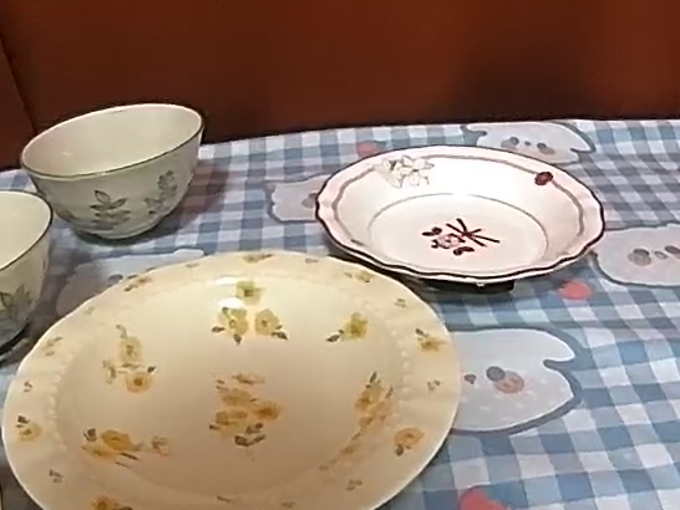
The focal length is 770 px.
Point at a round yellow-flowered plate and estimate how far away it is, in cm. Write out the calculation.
Pixel: (231, 402)
Edges: (3, 440), (458, 370)
Size in pixels = sqrt((458 - 3)^2 + (440 - 370)^2) = 460 px
Physical size ≈ 20.0 cm
Depth = focal length * physical size / size in pixels = 770 * 20.0 / 460 = 33.5 cm
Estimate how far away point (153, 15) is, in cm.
55.6
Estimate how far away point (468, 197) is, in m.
0.512
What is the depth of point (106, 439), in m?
0.338
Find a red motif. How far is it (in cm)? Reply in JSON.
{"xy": [460, 234], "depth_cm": 47.7}
